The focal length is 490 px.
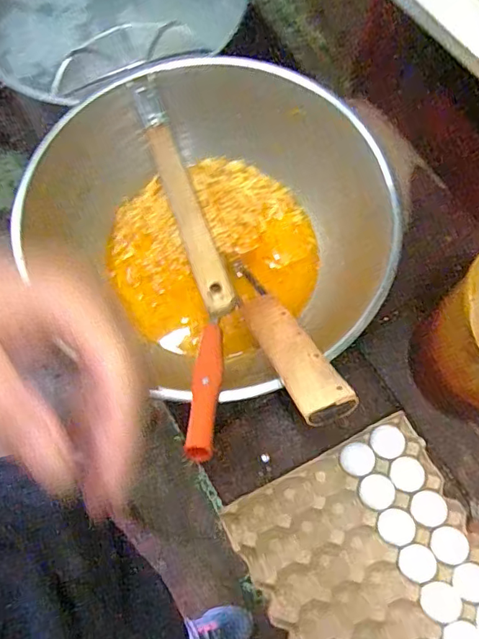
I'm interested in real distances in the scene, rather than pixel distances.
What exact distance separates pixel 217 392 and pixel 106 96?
43.2 cm

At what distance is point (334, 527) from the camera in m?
0.63

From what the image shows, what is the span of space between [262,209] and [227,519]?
1.451 ft

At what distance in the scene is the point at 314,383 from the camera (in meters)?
0.49

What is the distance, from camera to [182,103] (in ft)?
2.32

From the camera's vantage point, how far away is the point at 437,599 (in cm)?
60.0

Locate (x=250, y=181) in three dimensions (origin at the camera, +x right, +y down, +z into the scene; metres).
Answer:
(0.016, -0.210, 0.758)

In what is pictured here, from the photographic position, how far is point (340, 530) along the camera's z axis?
2.073 feet

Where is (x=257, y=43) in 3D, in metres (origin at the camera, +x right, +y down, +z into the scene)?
(0.035, -0.553, 1.004)

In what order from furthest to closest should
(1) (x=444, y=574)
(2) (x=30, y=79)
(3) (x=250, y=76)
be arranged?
1. (2) (x=30, y=79)
2. (3) (x=250, y=76)
3. (1) (x=444, y=574)

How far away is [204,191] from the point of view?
0.76 metres

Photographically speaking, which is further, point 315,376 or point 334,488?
point 334,488

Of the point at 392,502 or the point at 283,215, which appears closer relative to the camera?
the point at 392,502

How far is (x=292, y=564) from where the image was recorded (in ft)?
2.04

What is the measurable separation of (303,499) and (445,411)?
242 millimetres

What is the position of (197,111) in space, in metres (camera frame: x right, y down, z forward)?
(-0.061, -0.300, 0.716)

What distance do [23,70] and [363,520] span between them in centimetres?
89.2

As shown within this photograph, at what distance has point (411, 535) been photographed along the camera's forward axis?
62.2 cm

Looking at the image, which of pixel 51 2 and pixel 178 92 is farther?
pixel 51 2

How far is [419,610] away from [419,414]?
0.826 feet

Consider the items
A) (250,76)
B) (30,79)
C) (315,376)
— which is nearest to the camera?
(315,376)

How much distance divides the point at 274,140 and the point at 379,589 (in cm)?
62.4

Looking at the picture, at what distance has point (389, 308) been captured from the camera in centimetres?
74.6
